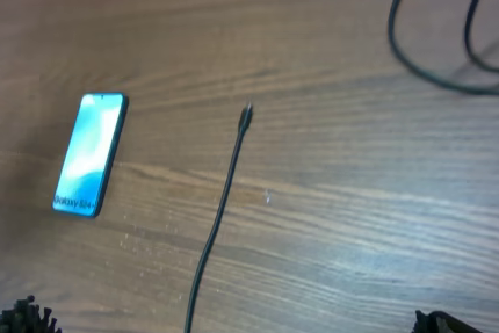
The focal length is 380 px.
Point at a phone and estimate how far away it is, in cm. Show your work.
Pixel: (100, 117)
Endpoints: (74, 213), (106, 92)
Span in the image = sqrt((106 - 74)^2 + (213 - 92)^2) = 125 px
Physical span ≈ 15.9 cm
Depth = focal length * physical span / span in the image = 380 * 15.9 / 125 = 48.3 cm
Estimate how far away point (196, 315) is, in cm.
37.0
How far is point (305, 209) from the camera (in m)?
0.353
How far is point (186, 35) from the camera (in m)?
0.464
